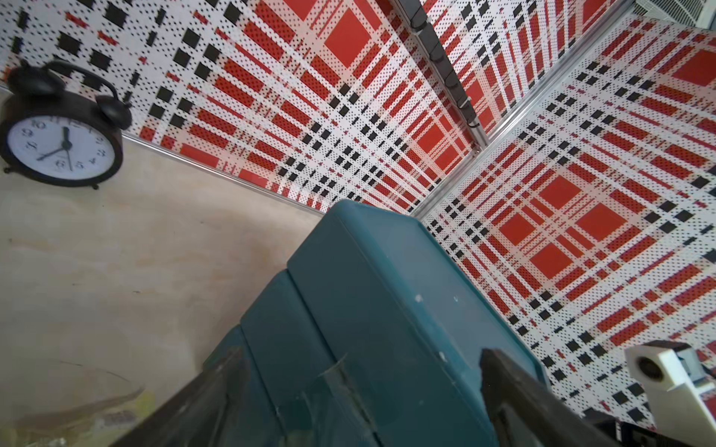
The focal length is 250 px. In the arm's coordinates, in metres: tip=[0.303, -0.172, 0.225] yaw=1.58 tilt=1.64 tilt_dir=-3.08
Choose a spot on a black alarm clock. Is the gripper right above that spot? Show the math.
Black alarm clock: pixel (68, 137)
Spot straight below the gripper: below the image
Gap right in the image ≈ -0.270 m
Gap up in the image ≈ 0.201 m
Image right, in the arm's axes = (cos(yaw), sin(yaw)) = (cos(1.58), sin(1.58)) = (-0.009, 1.000)
Image up, in the arm's axes = (-sin(yaw), cos(yaw)) = (-1.000, -0.009)
Move = gap right × image right + gap up × image up = -0.270 × (-0.009, 1.000) + 0.201 × (-1.000, -0.009) = (-0.199, -0.272) m
New position = tip + move = (0.303, -0.172) + (-0.199, -0.272) = (0.104, -0.444) m
Length of the move = √((-0.199)² + (-0.272)²) = 0.337 m
Lined up (within 0.02 m)? 0.337 ≥ 0.02, so no
